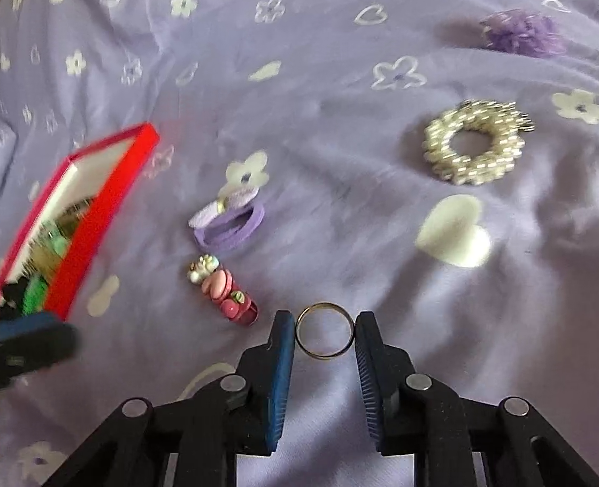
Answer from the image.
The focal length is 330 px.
- viewer distance to the pink hair clip @ (227, 290) (millimeters): 165
- camera-to-pixel (210, 85) distance (millimeters): 341
- sensor-to-silver beaded scrunchie @ (475, 147) distance (millimeters): 163
- pixel (312, 107) range from camera (millimeters): 241
- foreground pick, pixel (470, 218) vs the purple frilly scrunchie @ (523, 31): pixel (470, 218)
